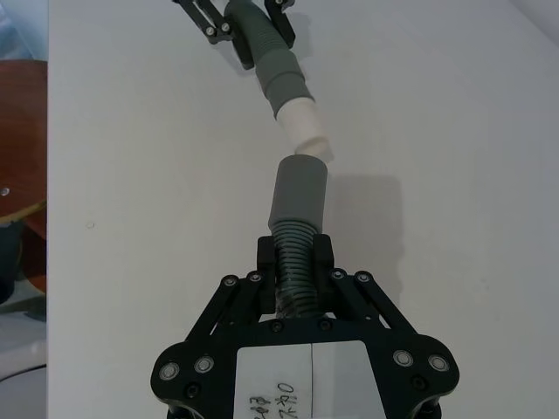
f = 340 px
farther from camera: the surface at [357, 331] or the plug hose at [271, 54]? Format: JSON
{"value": "plug hose at [271, 54]"}
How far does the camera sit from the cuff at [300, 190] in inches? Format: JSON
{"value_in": 7.0}
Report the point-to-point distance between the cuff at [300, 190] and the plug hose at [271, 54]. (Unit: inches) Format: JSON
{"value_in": 3.5}
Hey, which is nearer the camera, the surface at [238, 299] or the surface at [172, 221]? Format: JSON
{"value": "surface at [238, 299]"}
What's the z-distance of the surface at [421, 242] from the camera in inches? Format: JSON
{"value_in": 8.4}
